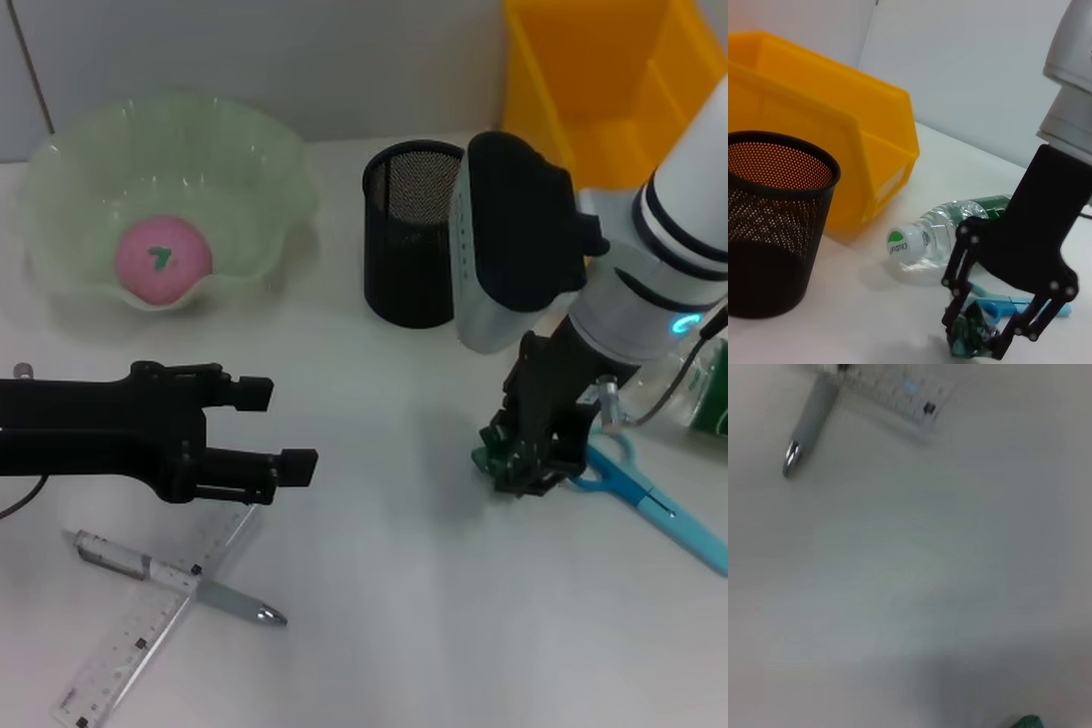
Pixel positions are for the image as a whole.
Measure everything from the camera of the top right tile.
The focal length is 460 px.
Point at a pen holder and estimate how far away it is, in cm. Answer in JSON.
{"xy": [760, 228], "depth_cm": 28.8}
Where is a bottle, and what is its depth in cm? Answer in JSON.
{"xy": [943, 228], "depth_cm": 41.4}
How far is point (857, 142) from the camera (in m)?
0.38
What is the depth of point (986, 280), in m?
0.45
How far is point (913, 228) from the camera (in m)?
0.40
